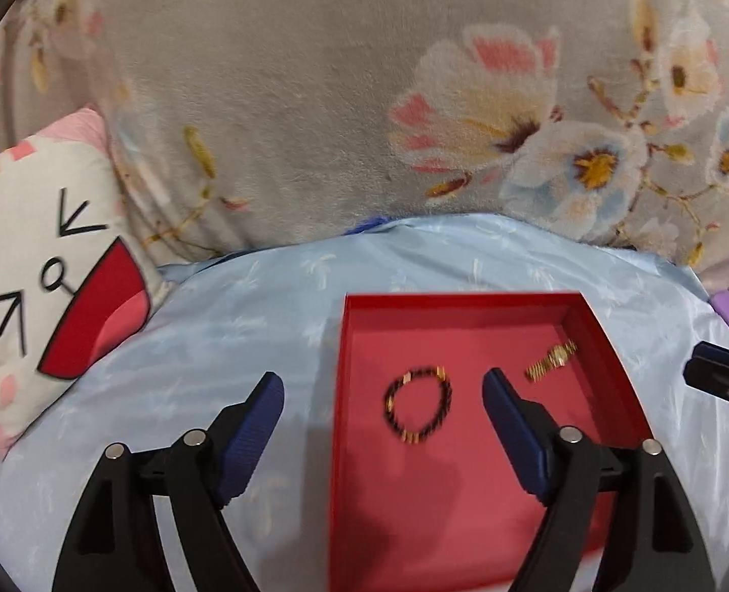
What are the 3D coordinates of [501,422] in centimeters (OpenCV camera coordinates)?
(4.5, 4.2, 9.0)

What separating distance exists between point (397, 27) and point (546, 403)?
0.367m

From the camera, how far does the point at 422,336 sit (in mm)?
299

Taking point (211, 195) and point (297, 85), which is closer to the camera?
point (297, 85)

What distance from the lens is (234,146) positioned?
29.6 cm

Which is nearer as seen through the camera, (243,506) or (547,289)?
(243,506)

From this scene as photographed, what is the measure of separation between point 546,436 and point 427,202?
1.076 feet

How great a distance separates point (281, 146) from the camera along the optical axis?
30.2cm

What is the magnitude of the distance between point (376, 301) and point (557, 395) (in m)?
0.193

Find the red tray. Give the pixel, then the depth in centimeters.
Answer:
(462, 517), 17.2 centimeters

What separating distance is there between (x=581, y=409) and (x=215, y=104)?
476 mm

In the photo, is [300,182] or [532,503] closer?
[532,503]

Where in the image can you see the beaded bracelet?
(420, 411)

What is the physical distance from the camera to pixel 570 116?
244mm

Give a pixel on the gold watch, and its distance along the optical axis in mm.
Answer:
(551, 362), 261 mm

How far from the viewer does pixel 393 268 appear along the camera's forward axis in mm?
349

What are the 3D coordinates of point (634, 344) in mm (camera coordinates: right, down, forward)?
(322, 61, 267)

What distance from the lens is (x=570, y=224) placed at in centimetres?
35.5

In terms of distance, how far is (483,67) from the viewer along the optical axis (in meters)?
0.222

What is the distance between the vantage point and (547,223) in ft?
1.179
